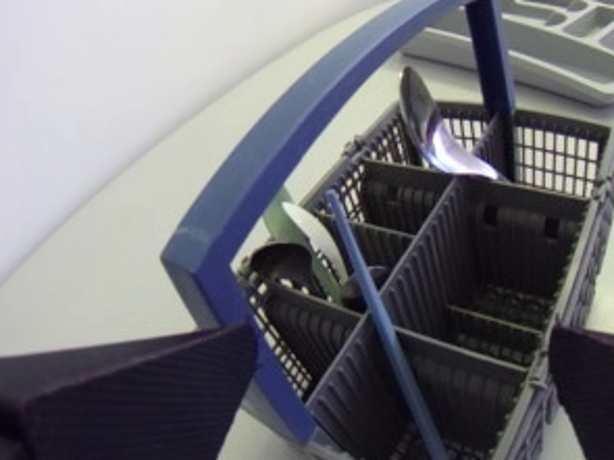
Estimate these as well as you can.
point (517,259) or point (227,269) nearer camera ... Point (227,269)
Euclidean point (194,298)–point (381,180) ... 18.1 centimetres
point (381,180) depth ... 27.7 centimetres
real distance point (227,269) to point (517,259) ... 19.3 centimetres
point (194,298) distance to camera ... 11.9 centimetres
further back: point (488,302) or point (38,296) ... Point (38,296)
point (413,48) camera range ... 60.3 centimetres
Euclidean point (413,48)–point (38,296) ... 58.8 centimetres
